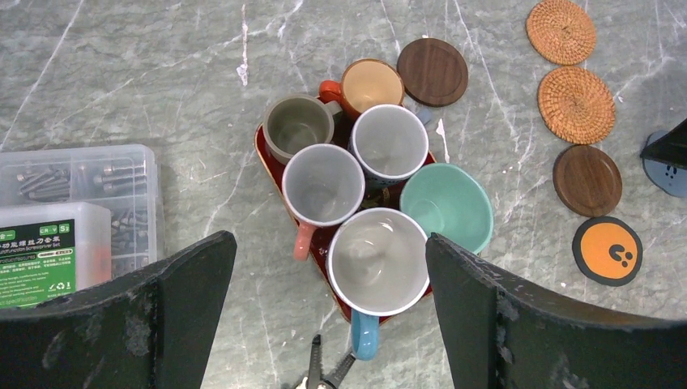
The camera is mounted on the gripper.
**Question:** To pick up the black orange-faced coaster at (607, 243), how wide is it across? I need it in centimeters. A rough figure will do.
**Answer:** About 9 cm

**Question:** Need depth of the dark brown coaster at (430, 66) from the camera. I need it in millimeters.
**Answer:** About 423 mm

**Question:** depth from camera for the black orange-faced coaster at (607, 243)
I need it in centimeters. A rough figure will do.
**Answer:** About 41 cm

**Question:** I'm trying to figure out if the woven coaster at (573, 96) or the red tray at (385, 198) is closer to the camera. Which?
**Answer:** The red tray

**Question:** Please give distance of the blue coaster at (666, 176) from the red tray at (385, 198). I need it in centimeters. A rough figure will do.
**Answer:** About 38 cm

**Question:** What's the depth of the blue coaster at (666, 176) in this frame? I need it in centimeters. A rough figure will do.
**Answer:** About 45 cm

